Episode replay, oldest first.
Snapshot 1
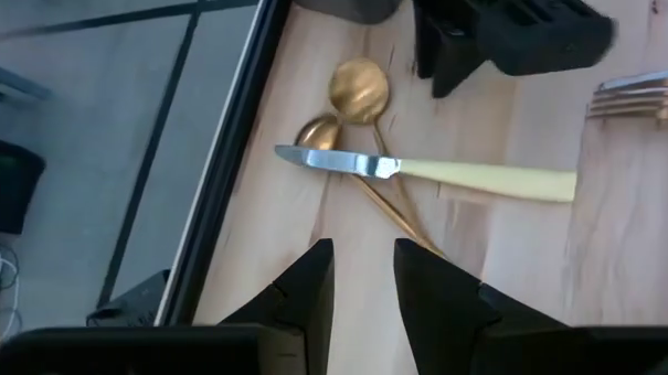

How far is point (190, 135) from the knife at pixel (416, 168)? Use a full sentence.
A string stretched from point (190, 135) to the knife at pixel (416, 168) would measure 1534 mm.
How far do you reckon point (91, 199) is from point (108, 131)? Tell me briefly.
Going straight from point (91, 199) to point (108, 131) covers 371 mm.
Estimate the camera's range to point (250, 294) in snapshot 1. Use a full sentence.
The z-distance from the camera to point (250, 294) in snapshot 1 is 303 mm.
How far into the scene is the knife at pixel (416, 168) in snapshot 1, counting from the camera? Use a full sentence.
The camera is separated from the knife at pixel (416, 168) in snapshot 1 by 264 mm.
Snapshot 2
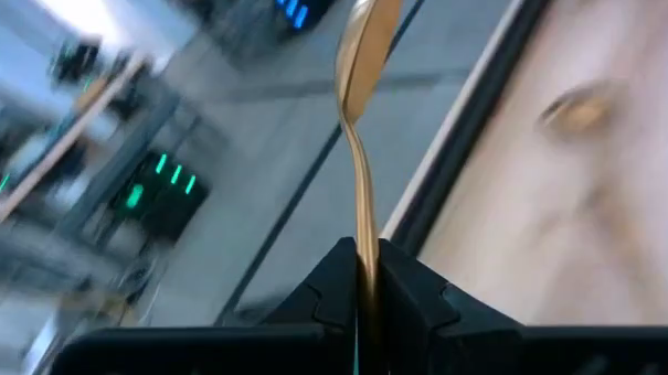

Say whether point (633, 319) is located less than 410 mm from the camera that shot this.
yes
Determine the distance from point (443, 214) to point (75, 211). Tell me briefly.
As the crow flies, point (443, 214) to point (75, 211) is 2505 mm.
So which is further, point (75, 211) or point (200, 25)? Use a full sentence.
As for point (75, 211) and point (200, 25), the farther away is point (200, 25).
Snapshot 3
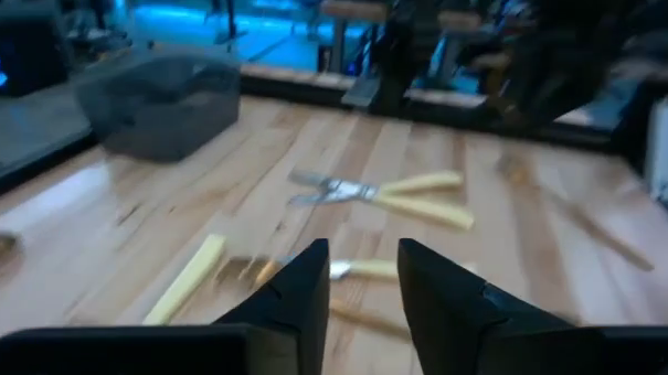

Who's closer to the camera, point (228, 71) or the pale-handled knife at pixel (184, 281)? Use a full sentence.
In the comparison between point (228, 71) and the pale-handled knife at pixel (184, 281), the closer to the camera is the pale-handled knife at pixel (184, 281).
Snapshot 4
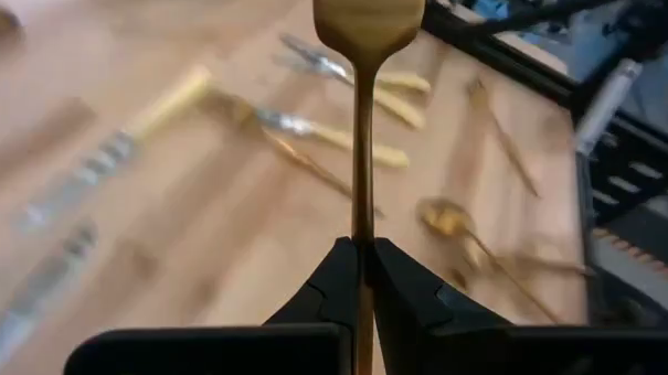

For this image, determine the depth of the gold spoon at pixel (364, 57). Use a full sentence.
From the lens, the gold spoon at pixel (364, 57) is about 109 mm away.
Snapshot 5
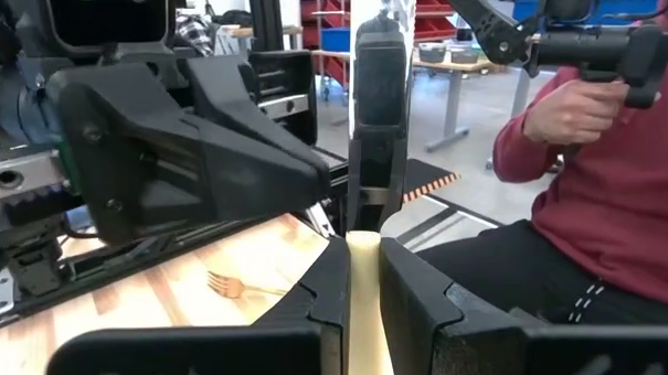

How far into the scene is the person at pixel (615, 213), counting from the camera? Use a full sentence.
The distance from the camera to the person at pixel (615, 213) is 556 mm.
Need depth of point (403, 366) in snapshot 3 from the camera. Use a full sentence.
By my estimate, point (403, 366) in snapshot 3 is 249 mm from the camera.
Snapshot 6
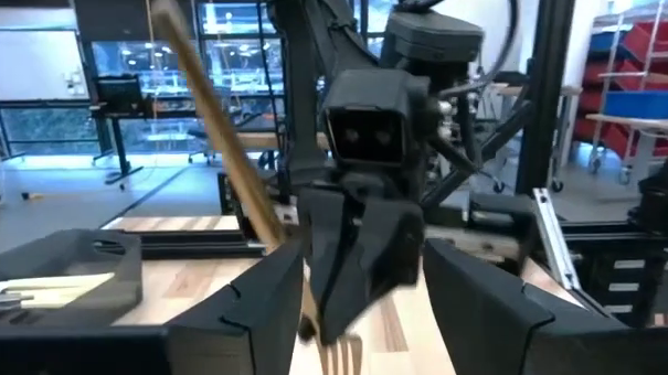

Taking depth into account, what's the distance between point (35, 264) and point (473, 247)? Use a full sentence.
Point (473, 247) lies at a distance from point (35, 264) of about 528 mm.
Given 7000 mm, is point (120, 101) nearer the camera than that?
yes
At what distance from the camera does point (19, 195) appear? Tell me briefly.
Point (19, 195) lies at roughly 3468 mm from the camera.
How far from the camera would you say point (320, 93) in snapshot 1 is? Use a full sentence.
By my estimate, point (320, 93) in snapshot 1 is 328 mm from the camera.
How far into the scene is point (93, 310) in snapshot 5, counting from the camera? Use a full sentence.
The image puts point (93, 310) in snapshot 5 at a depth of 440 mm.
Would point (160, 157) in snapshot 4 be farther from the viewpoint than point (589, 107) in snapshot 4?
no
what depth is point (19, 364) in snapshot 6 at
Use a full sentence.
From where the picture was taken, point (19, 364) in snapshot 6 is about 35 mm away.
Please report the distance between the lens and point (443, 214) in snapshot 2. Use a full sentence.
In camera coordinates, point (443, 214) in snapshot 2 has a depth of 306 mm.
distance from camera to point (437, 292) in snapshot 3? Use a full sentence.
Point (437, 292) in snapshot 3 lies at roughly 75 mm from the camera.
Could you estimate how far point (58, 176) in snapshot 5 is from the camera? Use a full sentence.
Relative to the camera, point (58, 176) in snapshot 5 sits at a depth of 117 mm.
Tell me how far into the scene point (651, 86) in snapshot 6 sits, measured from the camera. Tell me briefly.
Point (651, 86) in snapshot 6 is at a depth of 3387 mm.
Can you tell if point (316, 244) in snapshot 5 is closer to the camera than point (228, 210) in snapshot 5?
no
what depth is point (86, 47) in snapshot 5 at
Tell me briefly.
The camera depth at point (86, 47) in snapshot 5 is 137 mm.
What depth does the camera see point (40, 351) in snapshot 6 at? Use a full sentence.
The image puts point (40, 351) in snapshot 6 at a depth of 35 mm.
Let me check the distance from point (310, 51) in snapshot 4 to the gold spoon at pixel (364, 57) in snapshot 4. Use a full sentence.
The distance of point (310, 51) in snapshot 4 from the gold spoon at pixel (364, 57) in snapshot 4 is about 398 mm.
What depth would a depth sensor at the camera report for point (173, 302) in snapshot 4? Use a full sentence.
Point (173, 302) in snapshot 4 has a depth from the camera of 249 mm.
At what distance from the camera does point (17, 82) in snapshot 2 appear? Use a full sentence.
Point (17, 82) in snapshot 2 has a depth from the camera of 3053 mm.
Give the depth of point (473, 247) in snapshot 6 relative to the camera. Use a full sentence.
The image puts point (473, 247) in snapshot 6 at a depth of 221 mm.
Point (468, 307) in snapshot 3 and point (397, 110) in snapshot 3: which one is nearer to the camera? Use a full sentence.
Between point (468, 307) in snapshot 3 and point (397, 110) in snapshot 3, the one closer to the camera is point (468, 307) in snapshot 3.
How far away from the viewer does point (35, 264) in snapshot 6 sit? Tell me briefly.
The camera depth at point (35, 264) in snapshot 6 is 452 mm.
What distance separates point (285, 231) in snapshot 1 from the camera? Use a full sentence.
The distance from the camera to point (285, 231) in snapshot 1 is 305 mm.
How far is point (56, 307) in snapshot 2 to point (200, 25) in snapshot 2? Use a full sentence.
Going straight from point (56, 307) in snapshot 2 to point (200, 25) in snapshot 2 covers 2495 mm.
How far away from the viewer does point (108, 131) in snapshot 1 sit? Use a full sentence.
The range from the camera to point (108, 131) in snapshot 1 is 1899 mm.
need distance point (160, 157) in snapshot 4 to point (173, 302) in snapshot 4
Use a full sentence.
Between point (160, 157) in snapshot 4 and point (173, 302) in snapshot 4, the distance is 132 mm.
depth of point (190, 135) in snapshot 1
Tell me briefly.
Point (190, 135) in snapshot 1 sits 1607 mm from the camera.
